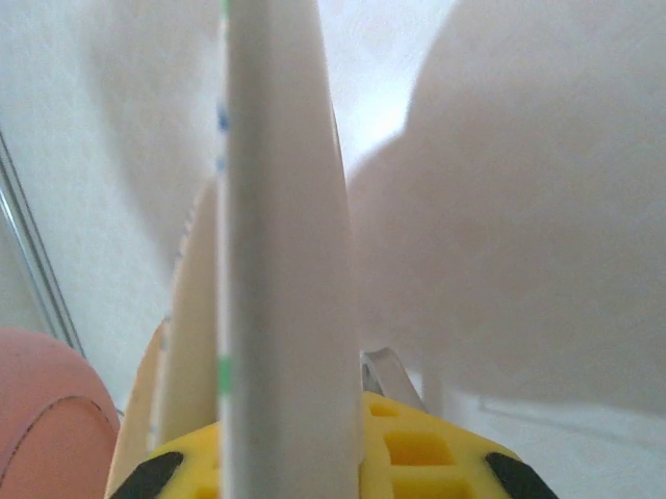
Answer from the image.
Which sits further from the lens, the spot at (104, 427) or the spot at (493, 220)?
spot at (493, 220)
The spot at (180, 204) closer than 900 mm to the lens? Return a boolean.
True
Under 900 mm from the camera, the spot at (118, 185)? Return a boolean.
True
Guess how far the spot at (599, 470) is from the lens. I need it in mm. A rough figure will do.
325
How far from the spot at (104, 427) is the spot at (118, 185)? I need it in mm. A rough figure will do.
387
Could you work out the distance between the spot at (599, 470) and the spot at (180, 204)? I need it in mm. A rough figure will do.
477
